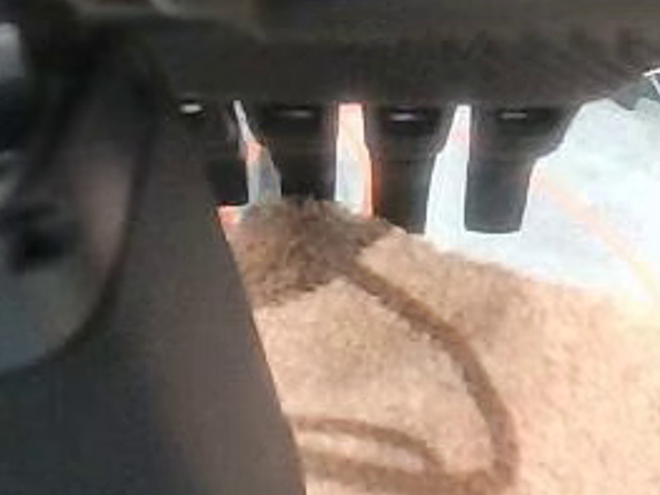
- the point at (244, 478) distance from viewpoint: 6.5 cm.
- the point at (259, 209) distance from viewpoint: 16.8 cm.
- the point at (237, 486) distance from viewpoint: 6.4 cm.
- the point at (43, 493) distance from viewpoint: 5.2 cm.
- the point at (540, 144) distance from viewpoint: 12.2 cm.
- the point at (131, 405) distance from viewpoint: 5.3 cm.
